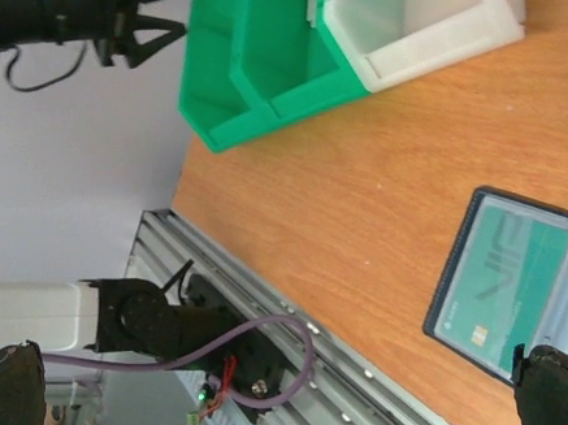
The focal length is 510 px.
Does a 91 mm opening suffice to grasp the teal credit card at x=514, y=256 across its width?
Yes
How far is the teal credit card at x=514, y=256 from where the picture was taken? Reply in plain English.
Around 295 mm.
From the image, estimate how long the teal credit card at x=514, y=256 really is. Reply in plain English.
About 90 mm.
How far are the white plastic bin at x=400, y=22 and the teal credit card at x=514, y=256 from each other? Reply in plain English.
The distance is about 208 mm.
